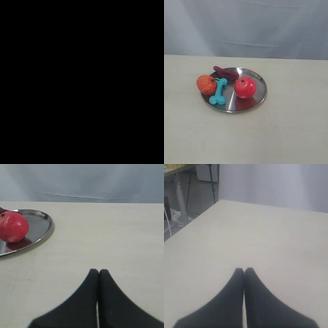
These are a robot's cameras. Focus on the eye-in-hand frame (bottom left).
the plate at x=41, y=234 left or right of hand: left
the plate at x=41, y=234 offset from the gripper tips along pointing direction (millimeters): 364
